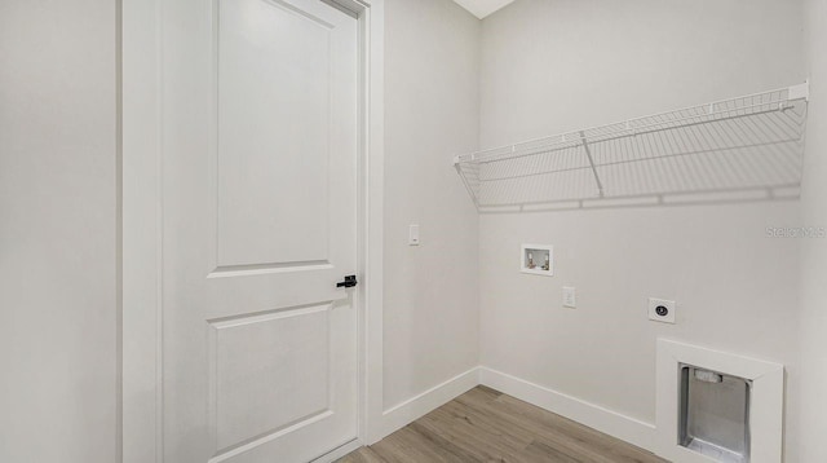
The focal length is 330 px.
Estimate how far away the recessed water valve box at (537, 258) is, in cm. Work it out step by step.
Endpoints: (520, 260), (553, 260)
Physical span ≈ 21.1 cm
Apparent span = 553 − 520 = 33 px
Distance = focal length × physical span ÷ apparent span = 330 × 21.1 ÷ 33 = 211.0 cm
